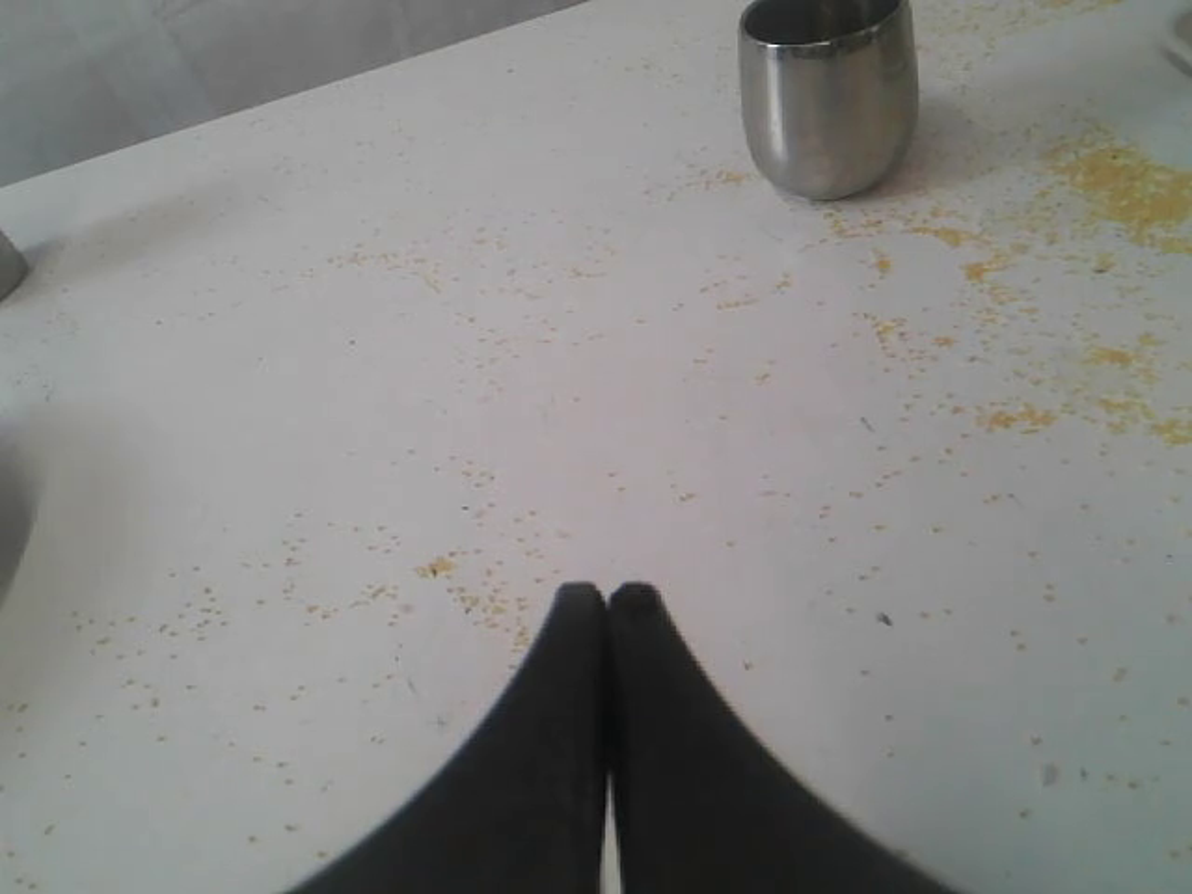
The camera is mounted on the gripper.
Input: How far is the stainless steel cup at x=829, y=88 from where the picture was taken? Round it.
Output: ~14 inches
